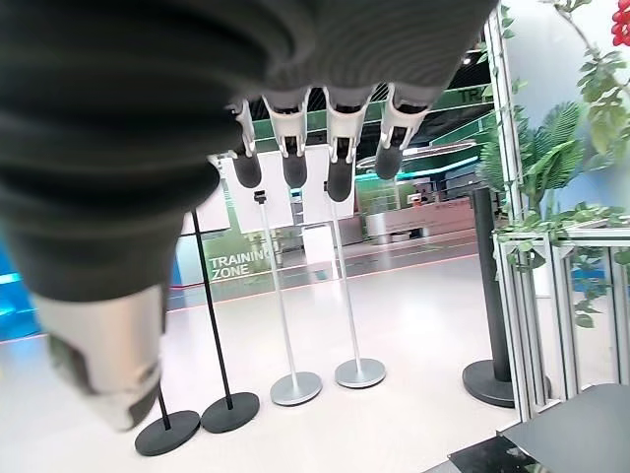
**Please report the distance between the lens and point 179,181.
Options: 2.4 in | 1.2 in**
2.4 in

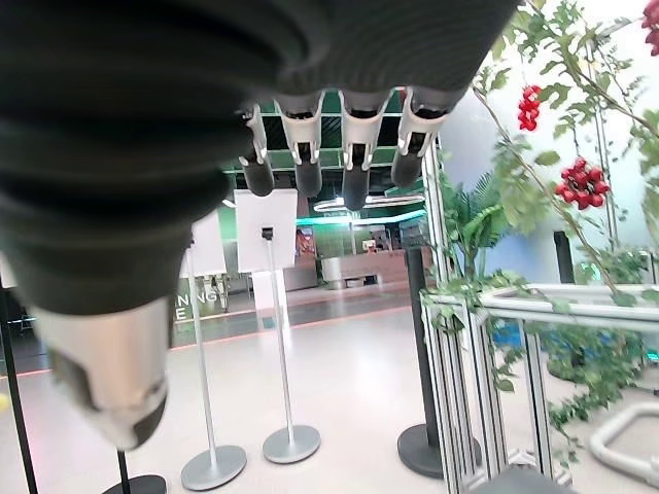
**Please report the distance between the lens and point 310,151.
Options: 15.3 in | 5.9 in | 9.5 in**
5.9 in

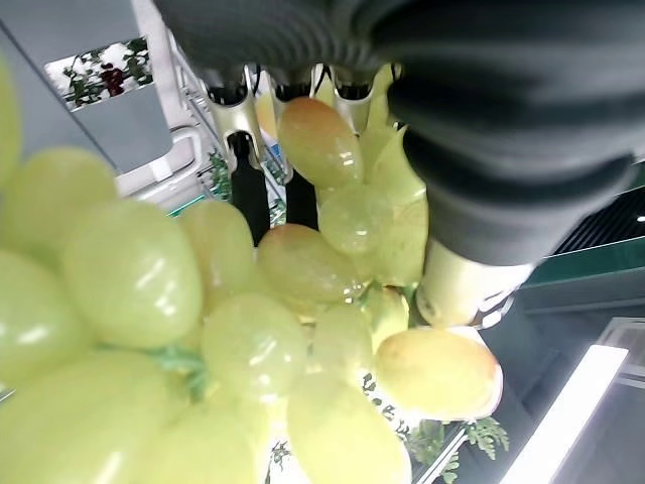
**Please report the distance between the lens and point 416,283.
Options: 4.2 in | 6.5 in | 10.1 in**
4.2 in

